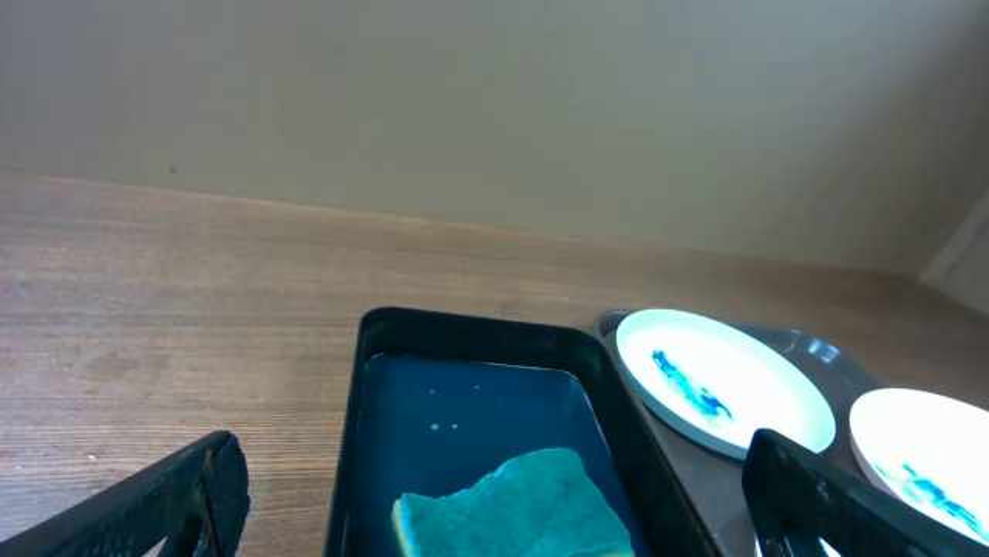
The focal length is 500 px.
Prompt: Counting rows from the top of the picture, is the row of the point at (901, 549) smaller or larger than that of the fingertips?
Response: The row number is larger for the point at (901, 549).

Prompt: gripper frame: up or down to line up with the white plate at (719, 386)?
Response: In the tool frame, pointing straight at the white plate at (719, 386) requires the gripper to move down.

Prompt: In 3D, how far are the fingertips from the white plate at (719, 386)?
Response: From the end effector fingertips to the white plate at (719, 386) it is 40.5 centimetres.

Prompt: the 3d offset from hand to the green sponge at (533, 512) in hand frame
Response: Getting the fingertips onto the green sponge at (533, 512) requires moving 2.0 centimetres to the right, 14.6 centimetres down and 10.6 centimetres forward.

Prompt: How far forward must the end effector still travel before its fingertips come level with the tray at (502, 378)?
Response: The approach-axis offset between the TCP and the tray at (502, 378) is 24.4 centimetres.

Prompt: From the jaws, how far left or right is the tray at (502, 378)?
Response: Lining my fingers up with the tray at (502, 378) takes a sideways move of 0.6 centimetres to the right.

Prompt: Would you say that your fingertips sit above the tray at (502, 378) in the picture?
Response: No.

